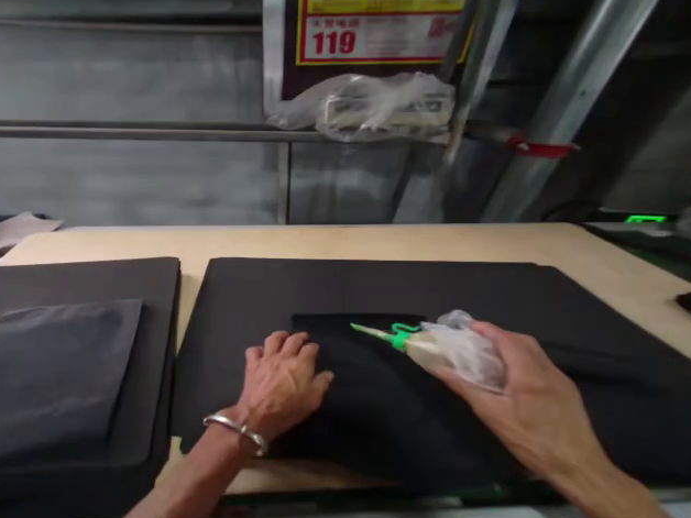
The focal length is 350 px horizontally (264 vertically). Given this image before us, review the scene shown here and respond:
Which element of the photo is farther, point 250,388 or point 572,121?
point 572,121

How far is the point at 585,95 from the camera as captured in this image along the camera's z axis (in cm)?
100.2

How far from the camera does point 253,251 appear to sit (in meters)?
0.668

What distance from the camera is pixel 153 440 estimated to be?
28.1 centimetres

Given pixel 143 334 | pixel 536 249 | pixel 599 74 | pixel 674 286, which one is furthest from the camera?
pixel 599 74

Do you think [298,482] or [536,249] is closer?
[298,482]

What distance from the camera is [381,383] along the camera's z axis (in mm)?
417

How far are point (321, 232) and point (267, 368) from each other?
49.7cm

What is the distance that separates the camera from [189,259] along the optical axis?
0.621 meters

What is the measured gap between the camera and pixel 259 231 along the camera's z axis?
0.787 m

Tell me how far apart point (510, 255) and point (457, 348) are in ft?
1.629

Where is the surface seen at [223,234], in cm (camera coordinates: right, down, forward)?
(-27.6, -7.5, 75.8)

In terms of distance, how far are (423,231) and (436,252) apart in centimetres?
11.8

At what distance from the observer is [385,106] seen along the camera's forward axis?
0.761 m

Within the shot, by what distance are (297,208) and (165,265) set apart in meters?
1.208

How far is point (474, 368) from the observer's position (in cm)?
32.2

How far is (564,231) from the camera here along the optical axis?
934 mm

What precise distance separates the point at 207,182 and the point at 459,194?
3.901ft

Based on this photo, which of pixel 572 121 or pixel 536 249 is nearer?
pixel 536 249

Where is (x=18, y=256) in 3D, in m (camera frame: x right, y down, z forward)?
(-0.608, -0.005, 0.538)

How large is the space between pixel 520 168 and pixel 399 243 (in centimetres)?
60.9

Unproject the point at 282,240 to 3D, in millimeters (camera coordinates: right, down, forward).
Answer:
(-135, -51, 734)

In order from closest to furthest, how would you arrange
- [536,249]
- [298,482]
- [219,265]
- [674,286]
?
[298,482] → [219,265] → [674,286] → [536,249]
